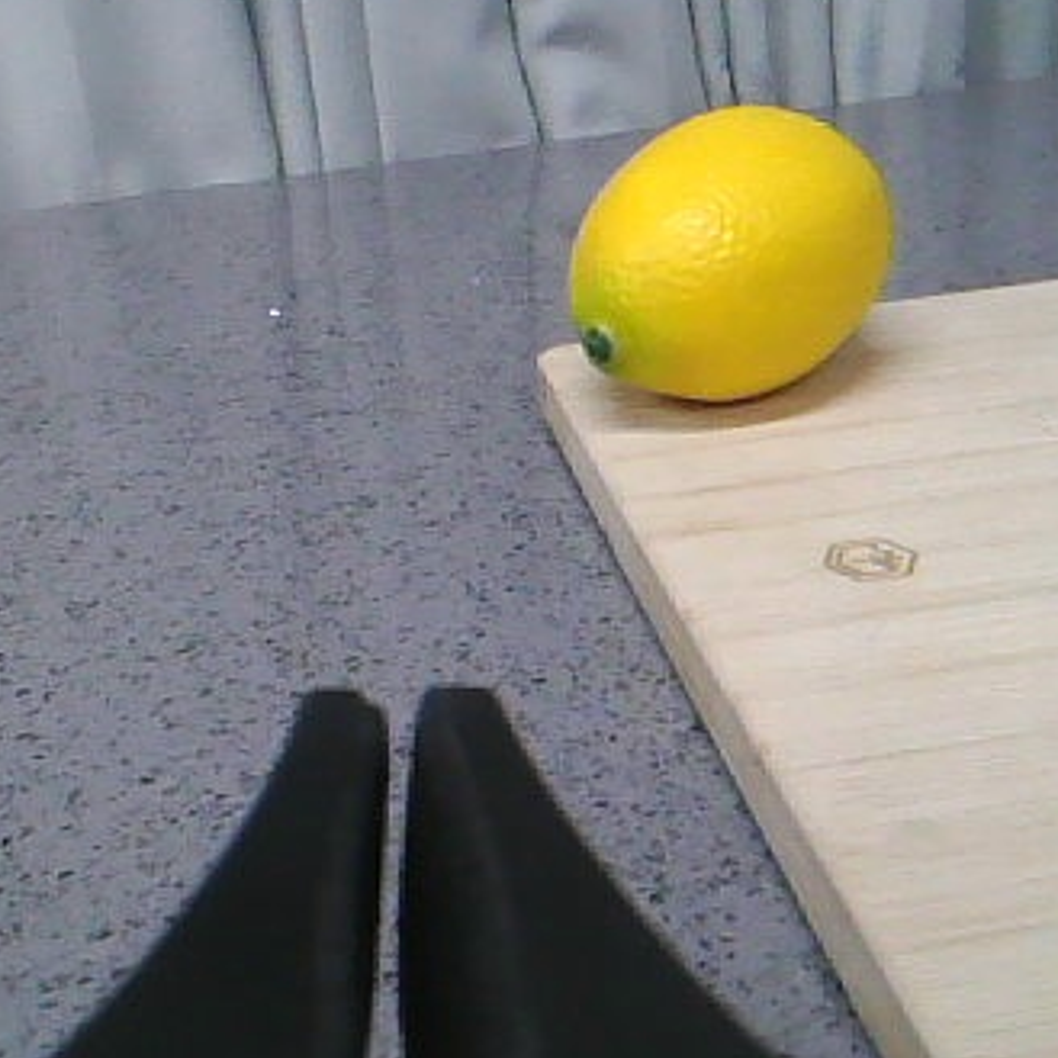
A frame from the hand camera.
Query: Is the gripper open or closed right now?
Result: Nearly closed, with a narrow gap.
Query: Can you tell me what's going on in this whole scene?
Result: A lemon rests on the corner of a pale wooden board, which lies on a speckled grey surface. Two black gripper fingers reach in from the bottom, and a light grey curtain hangs at the back.
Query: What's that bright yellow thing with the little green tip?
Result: It looks like a lemon.
Query: Does a 130 millimeters opening suffice to grasp the lemon near x=738, y=252 across its width? Yes or no?
Result: yes
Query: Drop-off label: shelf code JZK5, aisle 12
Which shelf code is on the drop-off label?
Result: The shelf code is JZK5.
